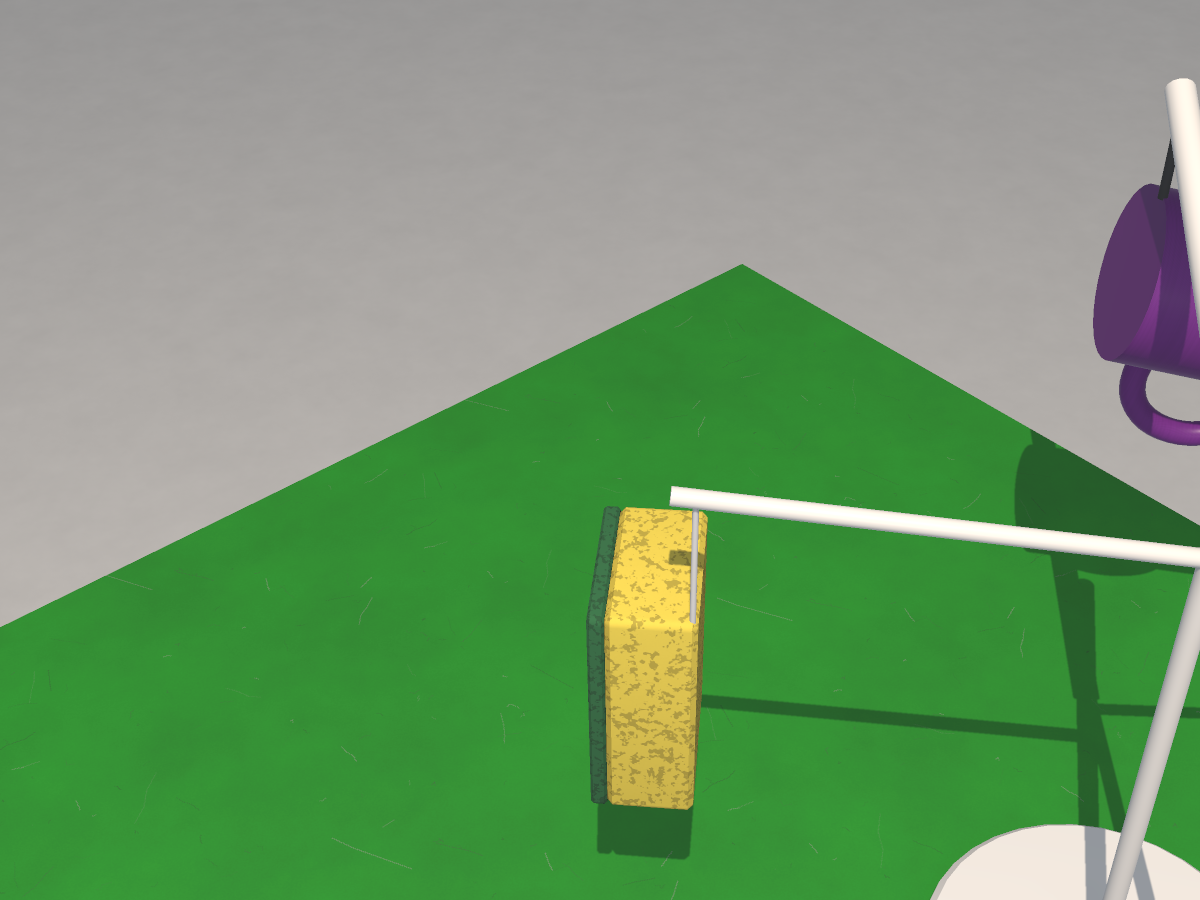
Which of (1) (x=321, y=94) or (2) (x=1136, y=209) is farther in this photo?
(1) (x=321, y=94)

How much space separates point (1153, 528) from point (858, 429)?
16.8cm

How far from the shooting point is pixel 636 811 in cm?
72.3

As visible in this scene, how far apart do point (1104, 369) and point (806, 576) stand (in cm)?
152.2

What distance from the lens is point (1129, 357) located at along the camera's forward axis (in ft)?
1.984

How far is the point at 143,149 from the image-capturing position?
9.094 ft

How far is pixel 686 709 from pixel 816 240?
78.78 inches

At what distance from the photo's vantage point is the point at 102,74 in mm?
2999

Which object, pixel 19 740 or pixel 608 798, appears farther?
pixel 19 740

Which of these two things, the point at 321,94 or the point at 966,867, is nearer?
the point at 966,867

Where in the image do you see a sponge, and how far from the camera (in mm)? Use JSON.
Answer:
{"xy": [645, 658], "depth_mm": 561}

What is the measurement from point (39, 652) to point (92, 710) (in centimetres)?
5.2

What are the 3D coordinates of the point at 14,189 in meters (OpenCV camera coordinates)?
(-0.945, -0.420, 2.672)

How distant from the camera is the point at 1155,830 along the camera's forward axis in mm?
711

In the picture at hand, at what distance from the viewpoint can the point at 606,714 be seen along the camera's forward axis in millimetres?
582

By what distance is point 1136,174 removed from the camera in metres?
2.653

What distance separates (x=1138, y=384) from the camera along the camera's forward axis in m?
0.638

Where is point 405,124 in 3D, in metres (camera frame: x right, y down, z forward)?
(-0.332, -0.556, 2.828)
